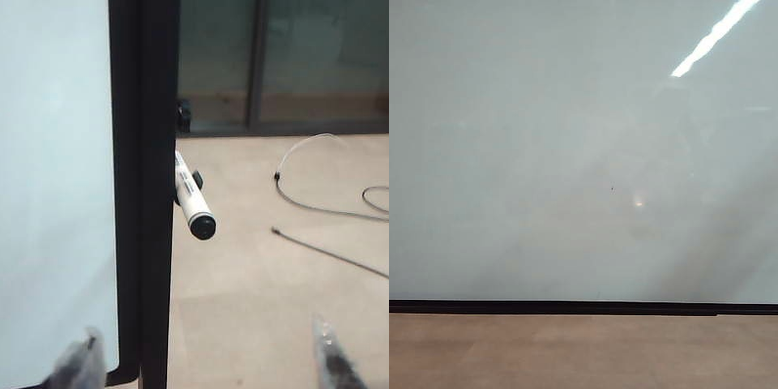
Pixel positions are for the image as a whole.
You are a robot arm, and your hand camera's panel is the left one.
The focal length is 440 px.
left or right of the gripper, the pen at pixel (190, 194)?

For the pen at pixel (190, 194), it's left.

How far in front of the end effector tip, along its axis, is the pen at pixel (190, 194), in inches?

That'd be 6.5 inches.

